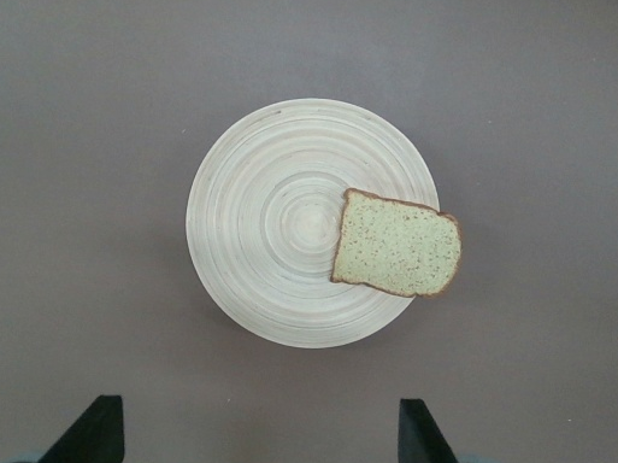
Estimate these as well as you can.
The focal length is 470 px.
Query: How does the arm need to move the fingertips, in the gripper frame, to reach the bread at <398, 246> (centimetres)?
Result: right 13.2; up 1.1; forward 38.1
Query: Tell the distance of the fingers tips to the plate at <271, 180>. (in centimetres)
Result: 42.3
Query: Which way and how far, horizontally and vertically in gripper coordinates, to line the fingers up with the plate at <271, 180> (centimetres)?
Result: left 1.6; up 8.8
